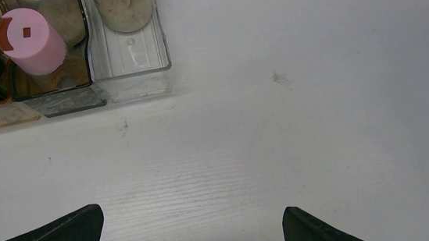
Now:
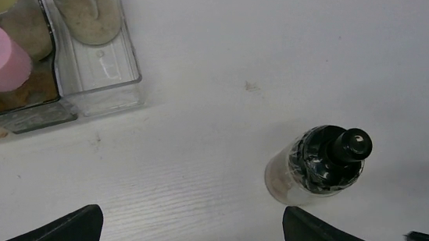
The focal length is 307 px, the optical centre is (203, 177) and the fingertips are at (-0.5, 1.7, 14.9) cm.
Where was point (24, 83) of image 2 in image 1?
[58, 67]
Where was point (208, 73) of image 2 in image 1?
[236, 63]
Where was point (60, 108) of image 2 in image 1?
[91, 93]
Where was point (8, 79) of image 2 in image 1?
[43, 63]
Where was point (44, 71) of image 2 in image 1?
[76, 57]
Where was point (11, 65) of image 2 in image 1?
[47, 50]
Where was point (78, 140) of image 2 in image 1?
[106, 126]
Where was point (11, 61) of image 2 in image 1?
[47, 45]
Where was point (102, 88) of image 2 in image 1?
[132, 74]
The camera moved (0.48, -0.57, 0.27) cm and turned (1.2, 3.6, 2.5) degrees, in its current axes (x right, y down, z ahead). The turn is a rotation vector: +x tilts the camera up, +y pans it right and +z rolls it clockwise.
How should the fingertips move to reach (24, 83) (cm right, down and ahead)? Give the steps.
In image 1: (58, 67)
Lens distortion: small
With the camera's turn undone = (58, 67) rotated by (-1.2, -3.6, -2.5) degrees = (30, 78)
Parallax in x = 30 - 24 = 6 px, too small to triangulate
Depth ≈ 27.7 cm
Right of the camera ≈ -16.4 cm
Down from the camera ≈ -8.7 cm
Offset = (right, down, depth) - fingertips = (-16.4, -8.7, 27.7) - (-0.5, 1.7, 14.9) = (-15.9, -10.4, 12.8) cm
Is that point where the fingertips would close? no
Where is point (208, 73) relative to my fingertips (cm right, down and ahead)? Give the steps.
In image 1: (236, 63)
Lens distortion: small
With the camera's turn undone = (236, 63) rotated by (-1.2, -3.6, -2.5) degrees = (212, 70)
Parallax in x = 212 - 208 = 4 px, too small to triangulate
Depth ≈ 37.5 cm
Right of the camera = (x - centre x) × depth / focal length = (208 - 203) × 37.5 / 307 = 0.6 cm
Down from the camera = (y - centre y) × depth / focal length = (73 - 177) × 37.5 / 307 = -12.7 cm
Offset = (right, down, depth) - fingertips = (0.6, -12.7, 37.5) - (-0.5, 1.7, 14.9) = (1.1, -14.4, 22.6) cm
Is that point where the fingertips would close? no
